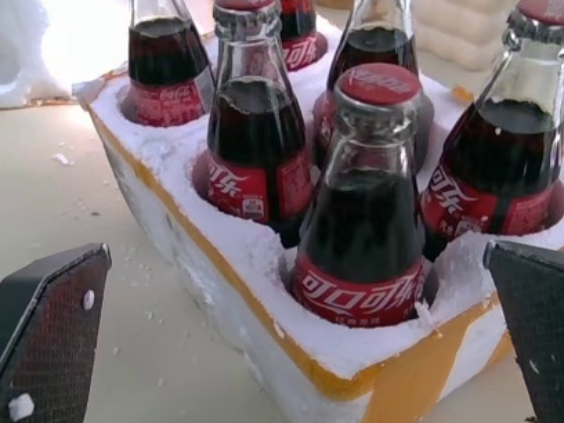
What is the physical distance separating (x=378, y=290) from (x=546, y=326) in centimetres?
12.2

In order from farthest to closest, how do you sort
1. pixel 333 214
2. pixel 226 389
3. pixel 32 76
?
pixel 32 76 > pixel 226 389 > pixel 333 214

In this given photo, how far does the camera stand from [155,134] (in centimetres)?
29.7

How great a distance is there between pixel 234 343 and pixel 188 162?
10.0cm

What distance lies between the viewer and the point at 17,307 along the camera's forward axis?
6.7 centimetres

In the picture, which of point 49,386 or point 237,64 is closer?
point 49,386

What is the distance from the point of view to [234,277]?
0.228 m

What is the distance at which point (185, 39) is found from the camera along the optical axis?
11.82 inches

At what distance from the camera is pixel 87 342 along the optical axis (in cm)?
8.5

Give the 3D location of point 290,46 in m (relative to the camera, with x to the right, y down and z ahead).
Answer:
(0.005, -0.104, 0.351)

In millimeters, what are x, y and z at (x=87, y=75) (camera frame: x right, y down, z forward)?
(-177, -125, 486)

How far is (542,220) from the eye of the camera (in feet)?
0.818

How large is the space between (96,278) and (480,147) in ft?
0.611

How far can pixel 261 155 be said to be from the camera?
251 mm

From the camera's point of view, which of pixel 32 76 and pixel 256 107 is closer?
pixel 256 107

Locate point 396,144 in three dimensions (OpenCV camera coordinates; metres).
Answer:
(0.037, -0.022, 0.188)

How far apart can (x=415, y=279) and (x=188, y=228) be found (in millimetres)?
103

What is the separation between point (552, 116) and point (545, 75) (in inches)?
0.70

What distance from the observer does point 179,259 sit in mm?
301

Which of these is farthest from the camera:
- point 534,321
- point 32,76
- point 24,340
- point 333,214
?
point 32,76

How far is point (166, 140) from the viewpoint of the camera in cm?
29.1

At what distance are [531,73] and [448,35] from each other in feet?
1.115

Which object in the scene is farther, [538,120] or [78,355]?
[538,120]
